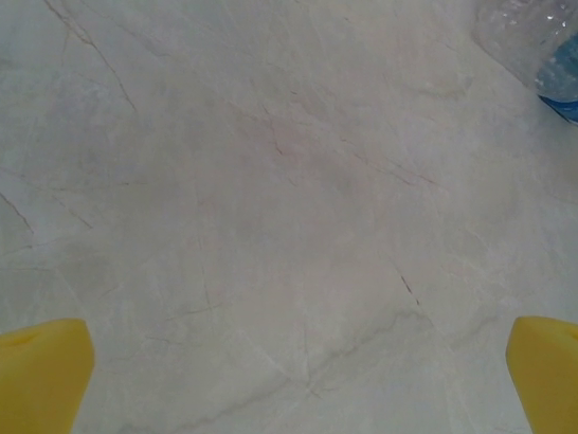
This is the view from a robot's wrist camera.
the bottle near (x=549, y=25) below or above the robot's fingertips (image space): above
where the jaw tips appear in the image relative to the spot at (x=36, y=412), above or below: above
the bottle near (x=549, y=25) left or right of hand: right
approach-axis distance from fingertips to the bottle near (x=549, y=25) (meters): 0.246
